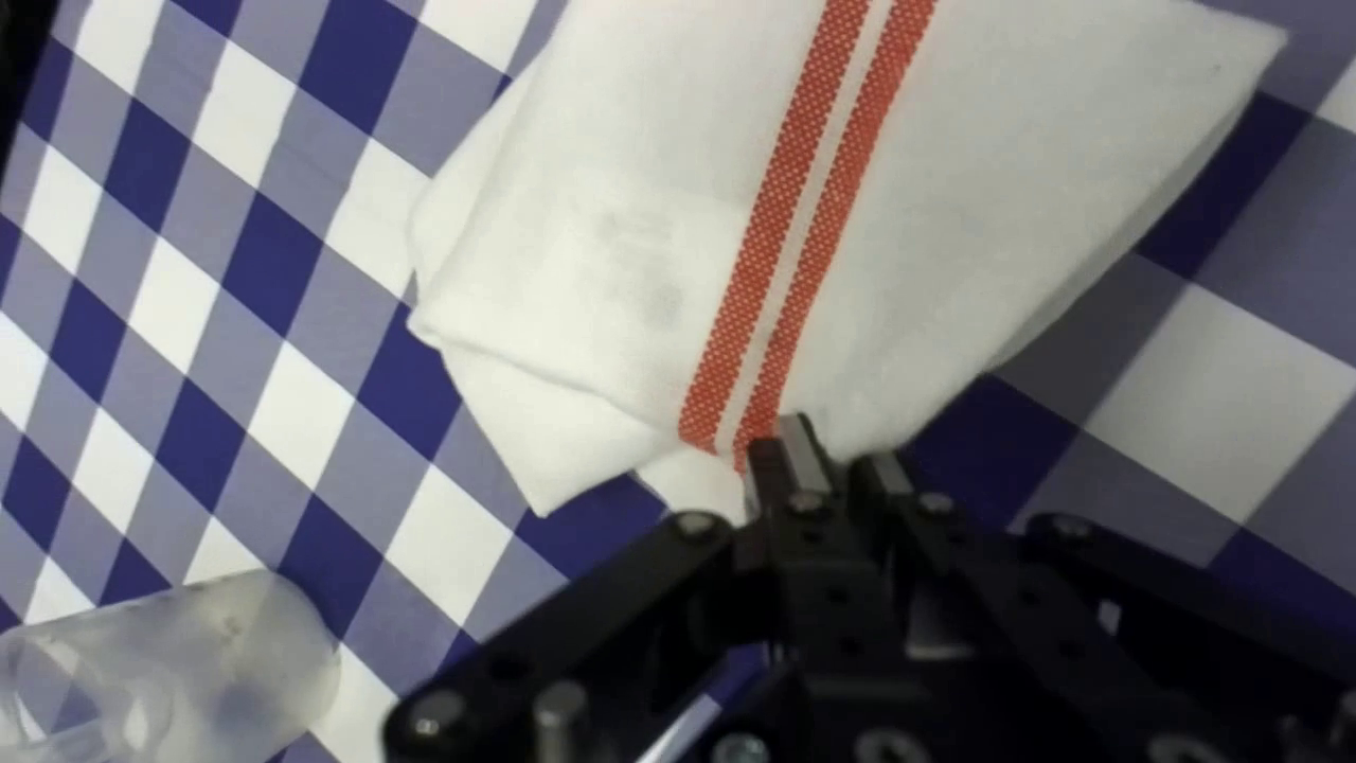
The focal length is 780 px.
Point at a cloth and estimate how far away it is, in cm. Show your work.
Position in the image: (636, 244)
Edges: (412, 258), (1116, 258)
Size in the image = 1116 - 412 = 704 px
Actual size ≈ 16.0 cm
Depth = focal length × actual size / size in the image = 780 × 16.0 / 704 = 17.7 cm
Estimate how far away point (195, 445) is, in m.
0.332
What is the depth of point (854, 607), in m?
0.096
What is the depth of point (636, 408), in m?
0.184
